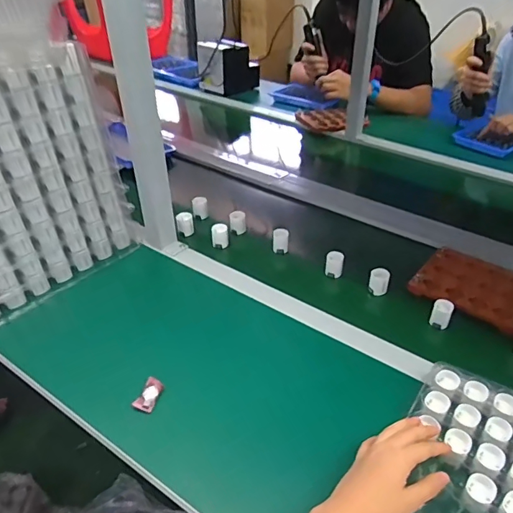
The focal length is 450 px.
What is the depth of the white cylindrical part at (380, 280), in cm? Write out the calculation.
Endpoints: (379, 267), (379, 296)
Physical size ≈ 4.8 cm
Size in pixels = 296 - 267 = 29 px
Depth = focal length * physical size / size in pixels = 450 * 4.8 / 29 = 74.5 cm
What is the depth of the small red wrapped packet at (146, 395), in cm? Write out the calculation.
Endpoints: (157, 379), (140, 411)
Physical size ≈ 4.7 cm
Size in pixels = sqrt((157 - 140)^2 + (411 - 379)^2) = 36 px
Depth = focal length * physical size / size in pixels = 450 * 4.7 / 36 = 58.8 cm
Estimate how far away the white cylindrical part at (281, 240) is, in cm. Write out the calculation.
Endpoints: (280, 227), (280, 253)
Physical size ≈ 4.9 cm
Size in pixels = 253 - 227 = 26 px
Depth = focal length * physical size / size in pixels = 450 * 4.9 / 26 = 84.8 cm
